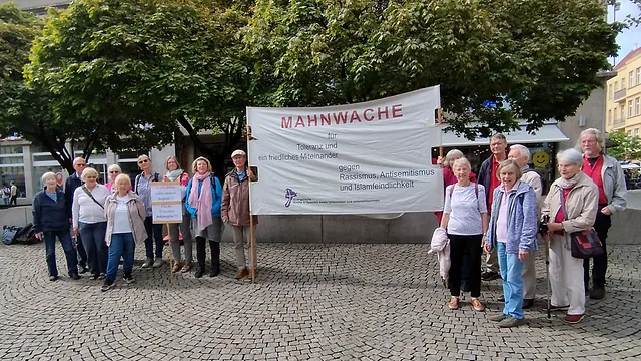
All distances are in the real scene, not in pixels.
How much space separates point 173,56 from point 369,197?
5157 mm

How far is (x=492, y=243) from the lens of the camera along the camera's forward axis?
3951 millimetres

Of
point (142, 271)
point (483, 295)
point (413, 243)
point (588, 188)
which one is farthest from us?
point (413, 243)

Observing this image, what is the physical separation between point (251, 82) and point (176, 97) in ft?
5.01

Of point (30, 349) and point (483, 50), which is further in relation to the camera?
point (483, 50)

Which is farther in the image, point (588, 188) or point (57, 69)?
point (57, 69)

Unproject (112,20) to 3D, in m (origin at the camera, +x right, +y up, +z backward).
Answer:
(-4.17, 3.20, -7.68)

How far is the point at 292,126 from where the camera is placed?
17.4ft

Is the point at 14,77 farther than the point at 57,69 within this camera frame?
Yes

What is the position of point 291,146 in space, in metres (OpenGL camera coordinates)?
(-0.40, 0.47, -5.31)

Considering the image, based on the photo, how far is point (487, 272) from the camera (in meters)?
5.18

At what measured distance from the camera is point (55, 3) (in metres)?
22.6

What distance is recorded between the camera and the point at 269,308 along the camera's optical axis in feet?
14.4

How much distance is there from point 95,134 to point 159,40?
17.9ft

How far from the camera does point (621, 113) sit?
57.9 metres

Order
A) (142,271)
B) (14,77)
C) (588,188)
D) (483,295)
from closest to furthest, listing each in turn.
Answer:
(588,188), (483,295), (142,271), (14,77)

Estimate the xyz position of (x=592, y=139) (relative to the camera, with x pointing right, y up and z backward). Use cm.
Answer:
(299, 45, -421)

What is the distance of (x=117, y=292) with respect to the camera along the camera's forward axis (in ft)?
16.8

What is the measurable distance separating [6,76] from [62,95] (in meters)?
3.55

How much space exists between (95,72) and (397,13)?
5.58 m

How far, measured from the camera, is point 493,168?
4.81 meters

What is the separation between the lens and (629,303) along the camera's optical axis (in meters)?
4.18

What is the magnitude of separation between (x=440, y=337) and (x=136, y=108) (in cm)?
710
